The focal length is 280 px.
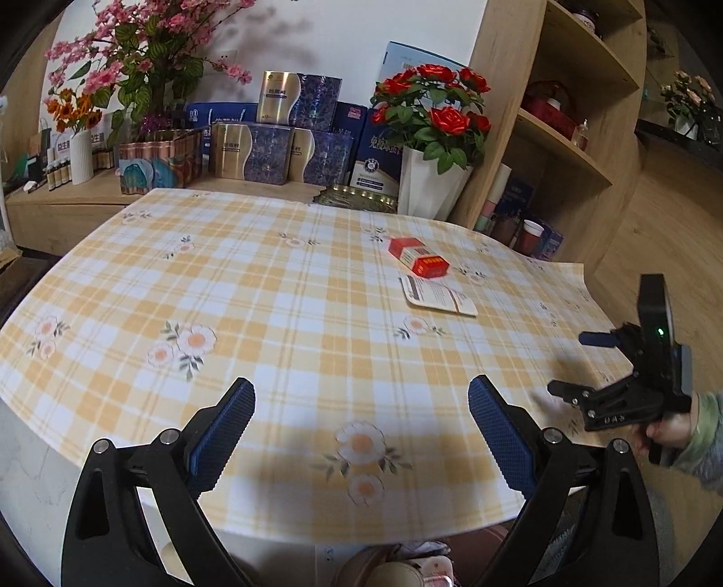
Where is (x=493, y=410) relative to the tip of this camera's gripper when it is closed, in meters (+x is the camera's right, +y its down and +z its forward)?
(0.050, 0.006, -0.042)

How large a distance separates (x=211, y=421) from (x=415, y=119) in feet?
1.962

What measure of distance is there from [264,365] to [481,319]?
293 mm

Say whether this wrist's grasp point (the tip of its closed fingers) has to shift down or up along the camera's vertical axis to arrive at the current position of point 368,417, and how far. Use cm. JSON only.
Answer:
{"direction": "down", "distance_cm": 6.2}

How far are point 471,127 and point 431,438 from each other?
0.633 metres

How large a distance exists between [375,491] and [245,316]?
20.2 centimetres

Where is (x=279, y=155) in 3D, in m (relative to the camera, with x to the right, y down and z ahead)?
(-0.214, -0.386, 0.647)

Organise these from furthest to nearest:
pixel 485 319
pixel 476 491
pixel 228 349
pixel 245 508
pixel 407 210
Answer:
pixel 407 210 > pixel 485 319 > pixel 228 349 > pixel 476 491 > pixel 245 508

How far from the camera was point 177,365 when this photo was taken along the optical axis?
199mm

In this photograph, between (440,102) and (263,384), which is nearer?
(263,384)

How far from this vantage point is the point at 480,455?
0.663 ft

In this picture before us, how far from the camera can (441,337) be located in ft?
1.036

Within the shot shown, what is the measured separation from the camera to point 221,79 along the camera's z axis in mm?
630

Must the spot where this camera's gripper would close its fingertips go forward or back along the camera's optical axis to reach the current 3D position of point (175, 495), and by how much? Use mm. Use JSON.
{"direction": "back", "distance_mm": 88}

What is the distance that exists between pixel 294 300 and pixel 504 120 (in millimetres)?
582

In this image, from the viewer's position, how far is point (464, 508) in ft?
0.525

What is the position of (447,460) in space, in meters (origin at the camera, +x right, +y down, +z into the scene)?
(0.073, 0.132, 0.195)

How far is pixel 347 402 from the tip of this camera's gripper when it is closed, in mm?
104

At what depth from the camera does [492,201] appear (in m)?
0.613

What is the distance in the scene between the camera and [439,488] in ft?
0.567

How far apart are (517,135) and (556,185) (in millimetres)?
227

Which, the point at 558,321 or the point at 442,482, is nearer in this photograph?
the point at 442,482

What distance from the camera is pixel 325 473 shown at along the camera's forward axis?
0.168m

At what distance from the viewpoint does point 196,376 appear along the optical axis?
198 mm

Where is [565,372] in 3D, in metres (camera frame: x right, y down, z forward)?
(0.303, 0.107, 0.318)

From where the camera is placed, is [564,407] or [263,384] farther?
[564,407]

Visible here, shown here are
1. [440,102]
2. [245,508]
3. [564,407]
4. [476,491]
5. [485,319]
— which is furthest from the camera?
[440,102]
